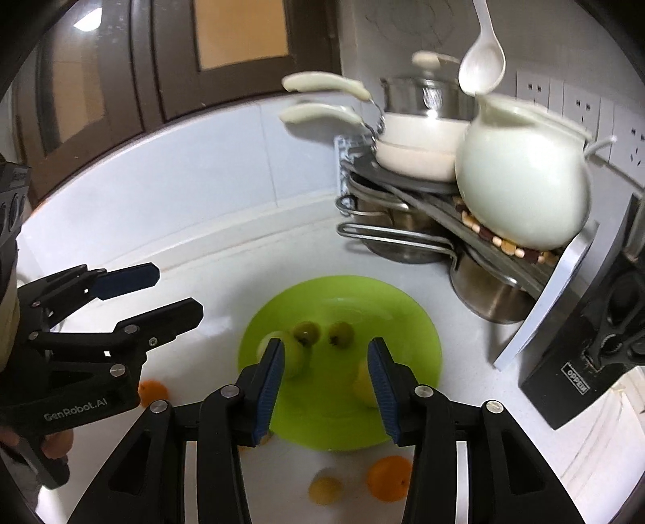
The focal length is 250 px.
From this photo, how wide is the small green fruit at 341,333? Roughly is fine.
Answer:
3 centimeters
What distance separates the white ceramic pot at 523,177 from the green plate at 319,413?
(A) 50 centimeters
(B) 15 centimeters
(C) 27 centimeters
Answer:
(C)
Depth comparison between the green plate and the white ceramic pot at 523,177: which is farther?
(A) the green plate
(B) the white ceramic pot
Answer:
(A)
